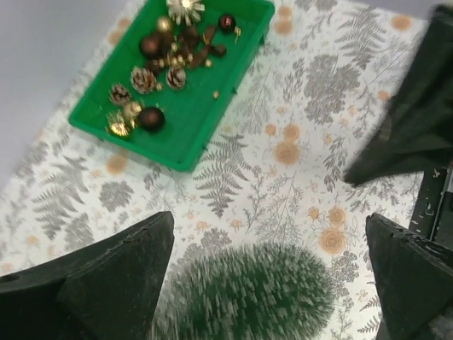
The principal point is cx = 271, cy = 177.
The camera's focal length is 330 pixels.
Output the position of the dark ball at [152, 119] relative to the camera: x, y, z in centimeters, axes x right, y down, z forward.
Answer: (-21.3, -10.4, 59.2)
